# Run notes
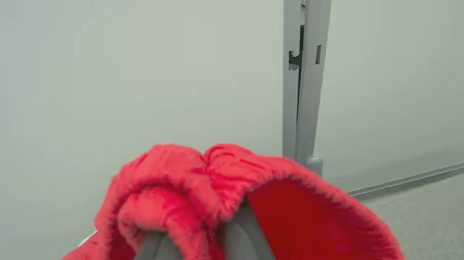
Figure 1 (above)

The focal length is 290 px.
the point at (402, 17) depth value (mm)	530
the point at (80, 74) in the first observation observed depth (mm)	424
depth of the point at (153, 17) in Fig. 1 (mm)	414
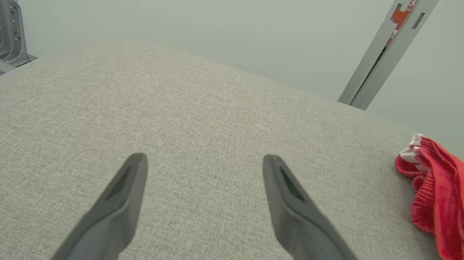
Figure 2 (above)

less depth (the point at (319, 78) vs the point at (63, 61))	point at (63, 61)
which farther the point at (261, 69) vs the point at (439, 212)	point at (261, 69)
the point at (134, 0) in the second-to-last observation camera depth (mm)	394
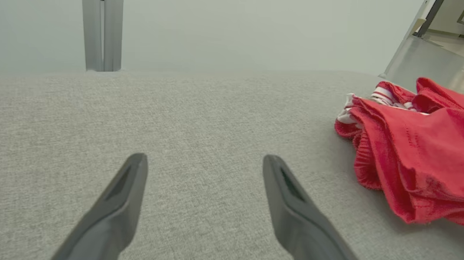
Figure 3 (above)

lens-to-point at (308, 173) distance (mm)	242
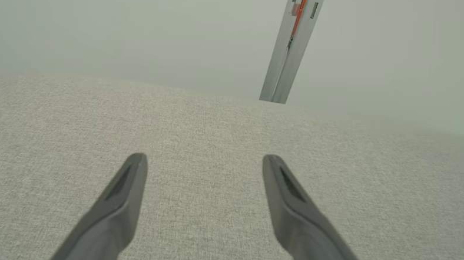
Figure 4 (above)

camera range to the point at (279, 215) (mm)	86
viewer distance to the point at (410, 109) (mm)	840
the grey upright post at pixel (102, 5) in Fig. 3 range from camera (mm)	542
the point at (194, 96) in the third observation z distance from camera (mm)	310
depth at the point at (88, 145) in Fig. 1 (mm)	492
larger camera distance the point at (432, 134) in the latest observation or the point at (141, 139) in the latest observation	point at (432, 134) in the latest observation
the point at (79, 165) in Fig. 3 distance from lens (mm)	181
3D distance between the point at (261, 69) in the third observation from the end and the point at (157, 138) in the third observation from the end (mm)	553
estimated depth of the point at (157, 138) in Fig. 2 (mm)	264
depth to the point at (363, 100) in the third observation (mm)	263
